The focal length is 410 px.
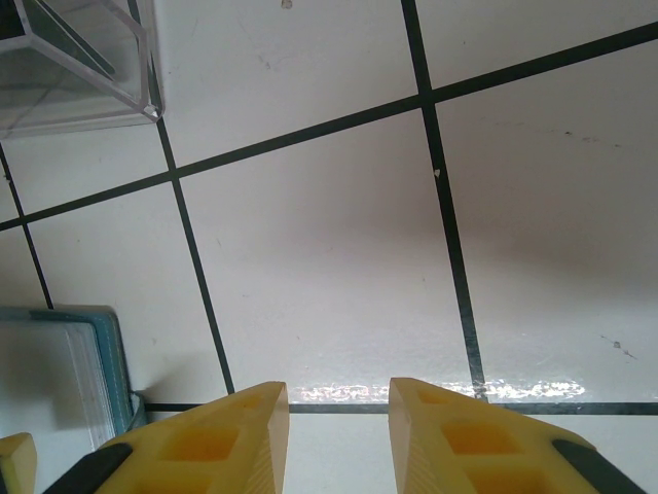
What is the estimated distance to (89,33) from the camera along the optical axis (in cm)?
15.8

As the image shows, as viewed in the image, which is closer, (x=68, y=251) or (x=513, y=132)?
(x=513, y=132)

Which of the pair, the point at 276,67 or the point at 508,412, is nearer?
the point at 508,412

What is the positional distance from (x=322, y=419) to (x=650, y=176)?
0.431 feet

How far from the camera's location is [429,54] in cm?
11.7

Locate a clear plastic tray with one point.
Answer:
(77,72)

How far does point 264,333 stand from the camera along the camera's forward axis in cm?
15.9

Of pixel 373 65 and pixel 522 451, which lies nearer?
pixel 522 451

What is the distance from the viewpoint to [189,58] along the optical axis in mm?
147

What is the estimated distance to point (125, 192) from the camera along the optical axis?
17.1cm

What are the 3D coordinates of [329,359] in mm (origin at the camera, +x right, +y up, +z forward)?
(0, -40, 150)

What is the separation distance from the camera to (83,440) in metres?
0.20

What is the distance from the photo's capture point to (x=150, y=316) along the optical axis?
7.07 inches

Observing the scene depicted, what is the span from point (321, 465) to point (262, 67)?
5.96 inches

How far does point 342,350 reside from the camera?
148mm

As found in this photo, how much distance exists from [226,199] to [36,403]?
163mm

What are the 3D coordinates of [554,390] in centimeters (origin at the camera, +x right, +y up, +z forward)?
(6.9, -4.3, 12.3)

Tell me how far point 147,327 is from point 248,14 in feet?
0.44
